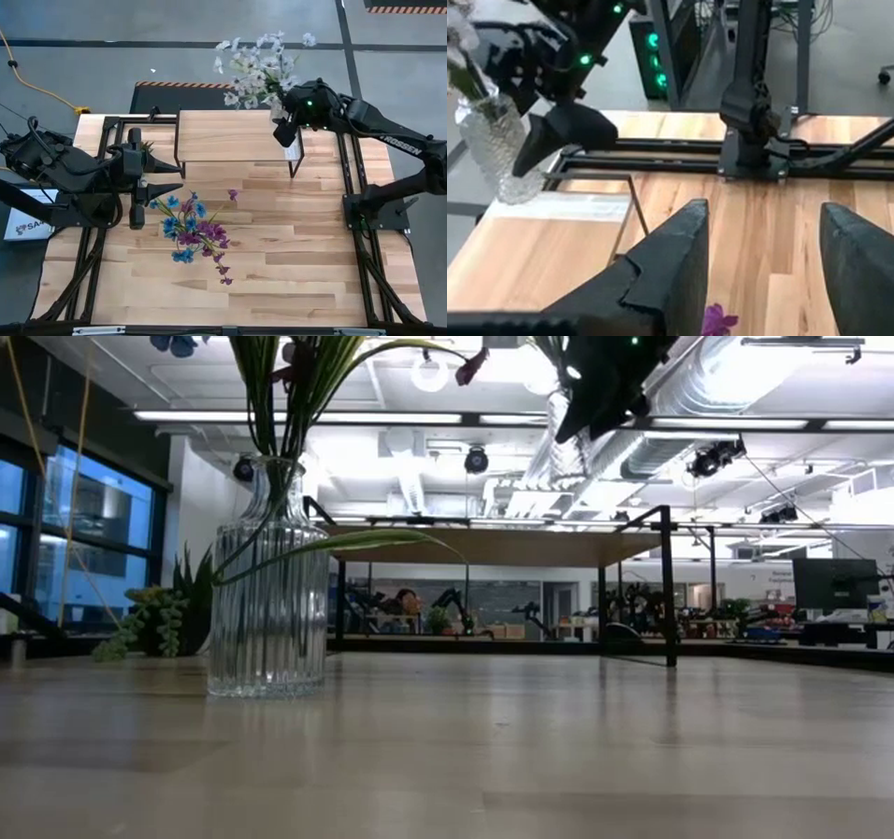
The axial distance from the jaws to the vase near (505, 151) is 31.4 cm.
From the hand's current position, the vase near (505, 151) is to the left.
